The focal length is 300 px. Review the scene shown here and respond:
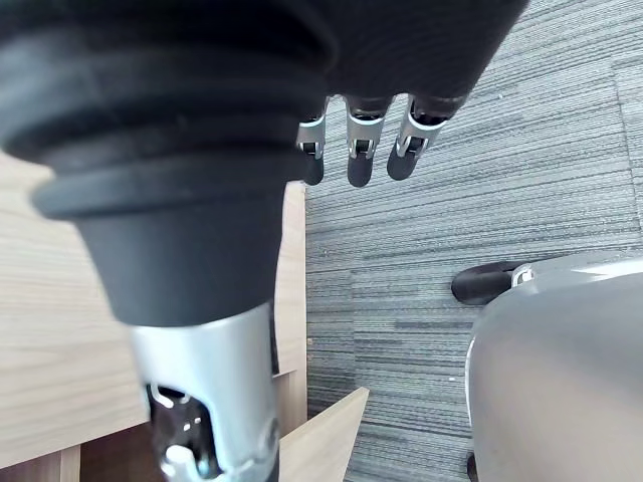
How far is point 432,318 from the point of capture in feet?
1.926

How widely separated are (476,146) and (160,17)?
66.8cm

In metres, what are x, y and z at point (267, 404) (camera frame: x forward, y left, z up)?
(0.068, 0.010, -0.034)

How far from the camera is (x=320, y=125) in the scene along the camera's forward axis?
135 mm

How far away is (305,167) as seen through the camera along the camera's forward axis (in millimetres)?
64

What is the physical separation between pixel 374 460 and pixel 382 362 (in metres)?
0.192

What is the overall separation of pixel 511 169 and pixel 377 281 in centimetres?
32.8

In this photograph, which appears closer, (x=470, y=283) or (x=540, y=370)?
(x=540, y=370)

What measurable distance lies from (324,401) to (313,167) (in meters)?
0.631

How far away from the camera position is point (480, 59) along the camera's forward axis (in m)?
0.070

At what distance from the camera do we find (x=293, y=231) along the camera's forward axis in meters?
0.720

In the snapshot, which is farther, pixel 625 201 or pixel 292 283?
pixel 292 283

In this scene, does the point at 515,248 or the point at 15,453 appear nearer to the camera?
the point at 15,453

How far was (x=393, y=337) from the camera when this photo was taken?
61.7cm

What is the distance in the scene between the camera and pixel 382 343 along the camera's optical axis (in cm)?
62.7

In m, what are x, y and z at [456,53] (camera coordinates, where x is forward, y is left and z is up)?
(0.066, -0.031, 0.044)

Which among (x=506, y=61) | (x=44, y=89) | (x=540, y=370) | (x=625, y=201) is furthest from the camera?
(x=506, y=61)

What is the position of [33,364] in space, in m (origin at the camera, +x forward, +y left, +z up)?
(0.268, 0.252, -0.100)

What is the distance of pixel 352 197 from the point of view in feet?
2.310

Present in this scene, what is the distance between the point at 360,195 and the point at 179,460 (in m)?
0.672

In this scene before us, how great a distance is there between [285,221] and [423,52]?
646 mm

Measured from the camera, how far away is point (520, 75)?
56.5cm

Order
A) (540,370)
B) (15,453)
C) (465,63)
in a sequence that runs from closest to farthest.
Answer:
(465,63) < (540,370) < (15,453)
